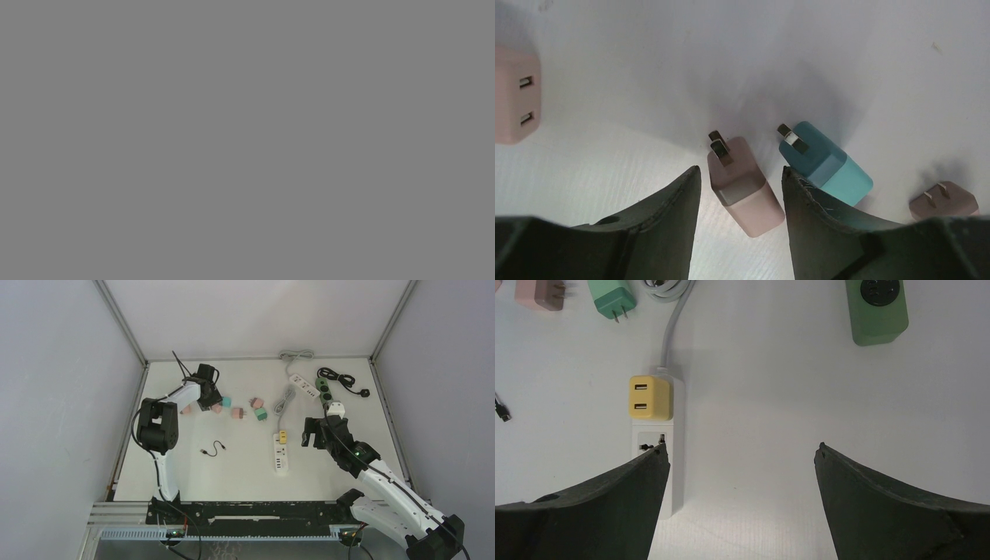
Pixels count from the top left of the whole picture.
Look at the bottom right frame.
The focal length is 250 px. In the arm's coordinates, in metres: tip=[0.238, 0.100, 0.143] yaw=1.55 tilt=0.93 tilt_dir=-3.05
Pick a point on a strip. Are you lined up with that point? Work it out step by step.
Strip: pixel (676, 455)
Going straight down, the gripper lands at: (760, 438)
Error right in the image ~ -0.092 m
Error up in the image ~ -0.019 m
Image right, in the arm's axes = (cos(yaw), sin(yaw)) = (cos(1.55), sin(1.55)) = (0.021, 1.000)
Image up, in the arm's axes = (-sin(yaw), cos(yaw)) = (-1.000, 0.021)
Move = error right * image right + error up * image up = -0.092 * (0.021, 1.000) + (-0.019) * (-1.000, 0.021) = (0.017, -0.092) m
Target = tip + move = (0.238, 0.100) + (0.017, -0.092) = (0.255, 0.008) m
Distance to move = sqrt(0.017**2 + (-0.092)**2) = 0.094 m
Lined up (within 0.02 m)? 0.094 >= 0.02, so no
